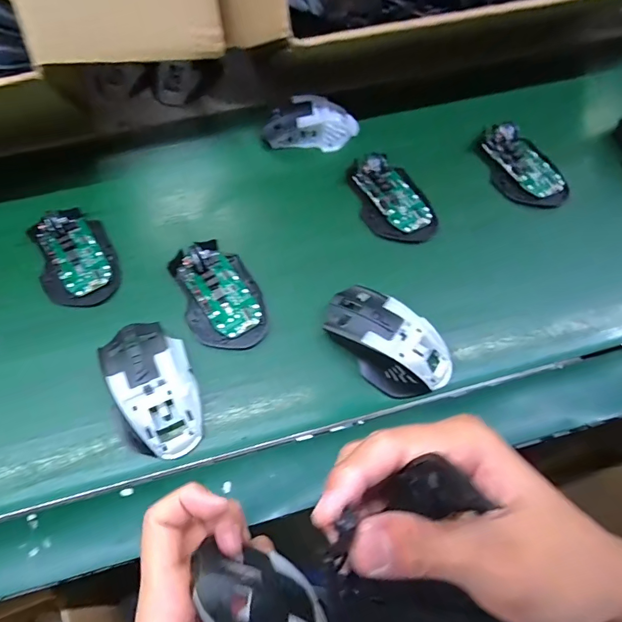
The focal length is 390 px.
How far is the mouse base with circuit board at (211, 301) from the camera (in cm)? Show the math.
Endpoints: (200, 241), (238, 350)
Physical size ~ 10.7 cm
Apparent size = sqrt((238 - 200)**2 + (350 - 241)**2) = 115 px
Depth = focal length * physical size / apparent size = 390 * 10.7 / 115 = 36.3 cm
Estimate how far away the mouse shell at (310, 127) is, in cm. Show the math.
Endpoints: (264, 125), (359, 131)
Physical size ~ 11.2 cm
Apparent size = sqrt((359 - 264)**2 + (131 - 125)**2) = 95 px
Depth = focal length * physical size / apparent size = 390 * 11.2 / 95 = 46.0 cm
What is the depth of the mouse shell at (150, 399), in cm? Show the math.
Endpoints: (130, 324), (176, 459)
Physical size ~ 11.9 cm
Apparent size = sqrt((176 - 130)**2 + (459 - 324)**2) = 143 px
Depth = focal length * physical size / apparent size = 390 * 11.9 / 143 = 32.5 cm
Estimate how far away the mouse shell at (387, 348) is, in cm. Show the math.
Endpoints: (345, 289), (431, 391)
Physical size ~ 11.6 cm
Apparent size = sqrt((431 - 345)**2 + (391 - 289)**2) = 133 px
Depth = focal length * physical size / apparent size = 390 * 11.6 / 133 = 34.0 cm
